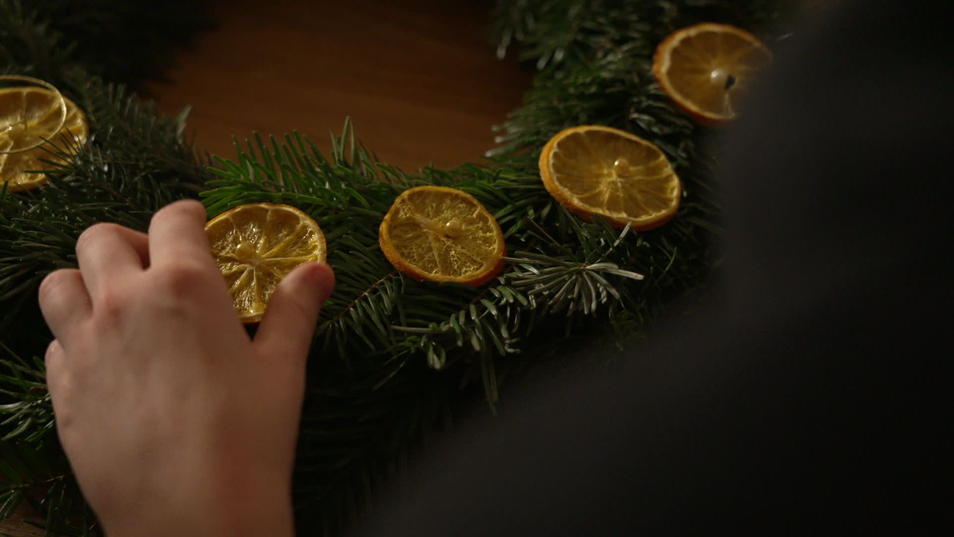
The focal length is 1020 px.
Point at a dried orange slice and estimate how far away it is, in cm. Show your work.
Pixel: (611, 176)
Edges: (543, 151), (678, 201)
Size in the image = √((678 - 543)² + (201 - 151)²) = 144 px
True size ≈ 6.3 cm
Depth = focal length × true size / size in the image = 1020 × 6.3 / 144 = 44.6 cm
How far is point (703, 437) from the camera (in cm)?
29.7
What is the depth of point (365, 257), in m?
0.403
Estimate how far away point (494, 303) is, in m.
0.394
